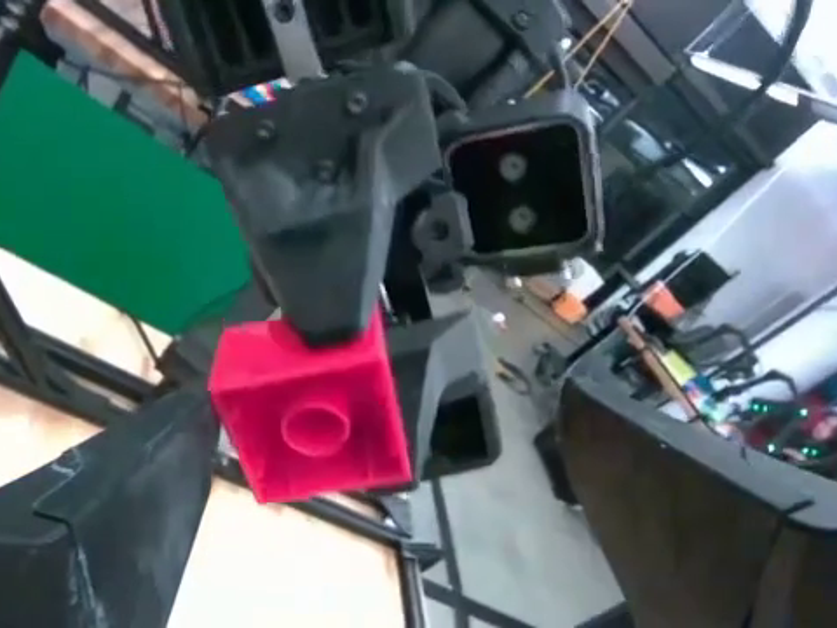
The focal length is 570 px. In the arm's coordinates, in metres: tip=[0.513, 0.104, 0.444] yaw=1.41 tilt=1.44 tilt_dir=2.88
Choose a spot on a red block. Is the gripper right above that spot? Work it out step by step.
Red block: at (306, 400)
Where the gripper would land: (385, 422)
Gap right in the picture ≈ -0.017 m
Gap up in the picture ≈ -0.005 m (as if seen from straight overhead; perspective puts the point's pixel above the landing spot)
Picture right, in the arm's axes = (cos(yaw), sin(yaw)) = (cos(1.41), sin(1.41)) = (0.160, 0.987)
Picture up, in the arm's axes = (-sin(yaw), cos(yaw)) = (-0.987, 0.160)
Move = gap right × picture right + gap up × picture up = -0.017 × (0.160, 0.987) + (-0.005) × (-0.987, 0.160) = (0.002, -0.018) m
New position = tip + move = (0.513, 0.104) + (0.002, -0.018) = (0.515, 0.086) m
Distance to move = √(0.002² + (-0.018)²) = 0.018 m
Lined up (within 0.02 m)? 0.018 < 0.02, so yes
